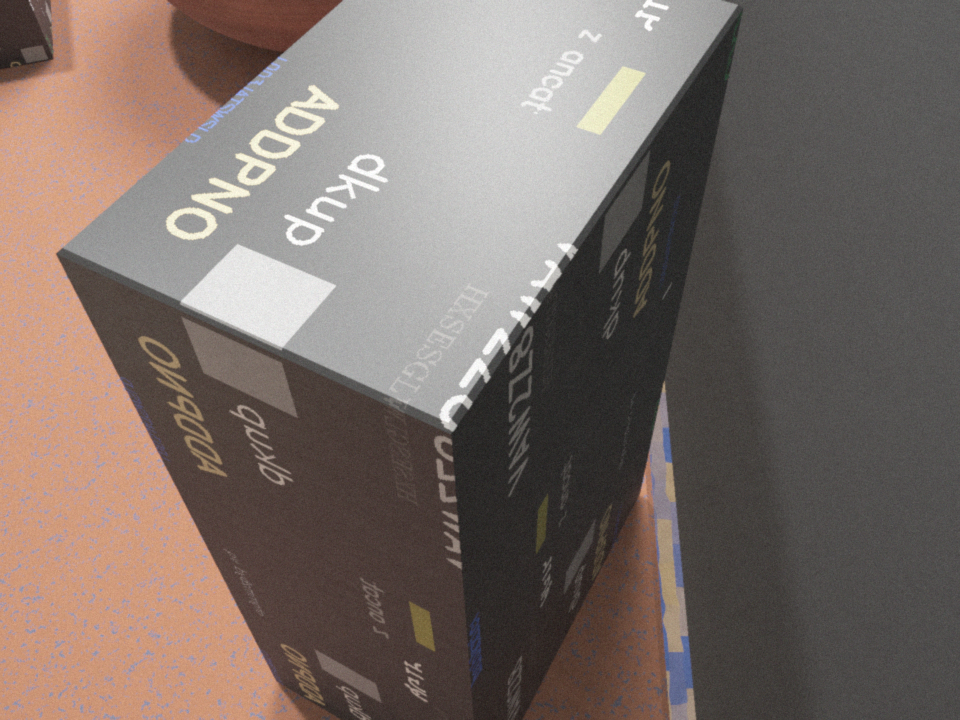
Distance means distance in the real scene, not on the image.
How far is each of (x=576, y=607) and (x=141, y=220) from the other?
167 millimetres

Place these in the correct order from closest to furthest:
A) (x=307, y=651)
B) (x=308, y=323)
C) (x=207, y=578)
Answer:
(x=308, y=323) < (x=307, y=651) < (x=207, y=578)

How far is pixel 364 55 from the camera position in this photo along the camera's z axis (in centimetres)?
15.5

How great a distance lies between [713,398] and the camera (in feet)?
3.166

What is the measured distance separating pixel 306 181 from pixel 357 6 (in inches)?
1.74

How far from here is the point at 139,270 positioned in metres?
0.126

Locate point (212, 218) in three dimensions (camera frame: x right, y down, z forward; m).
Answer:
(-0.036, -0.019, 0.132)

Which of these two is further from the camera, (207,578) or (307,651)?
(207,578)

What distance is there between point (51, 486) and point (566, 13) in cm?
21.8

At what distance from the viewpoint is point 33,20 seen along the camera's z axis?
1.358 ft

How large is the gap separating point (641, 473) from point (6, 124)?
30.4cm

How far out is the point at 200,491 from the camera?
171 millimetres

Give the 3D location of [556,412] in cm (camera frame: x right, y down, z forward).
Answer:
(1.2, 0.8, 15.2)

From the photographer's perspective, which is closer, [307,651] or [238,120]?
[238,120]

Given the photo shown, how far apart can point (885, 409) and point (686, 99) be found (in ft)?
1.335

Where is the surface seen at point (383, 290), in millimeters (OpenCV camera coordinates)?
(-12, -9, 123)

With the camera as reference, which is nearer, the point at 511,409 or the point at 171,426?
the point at 511,409

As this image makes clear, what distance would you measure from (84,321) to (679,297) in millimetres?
216

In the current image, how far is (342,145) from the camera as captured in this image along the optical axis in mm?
141

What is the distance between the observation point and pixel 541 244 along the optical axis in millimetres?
128

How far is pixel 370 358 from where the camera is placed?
0.116 metres

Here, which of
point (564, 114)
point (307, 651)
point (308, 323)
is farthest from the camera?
point (307, 651)

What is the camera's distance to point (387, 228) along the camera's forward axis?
0.130 metres
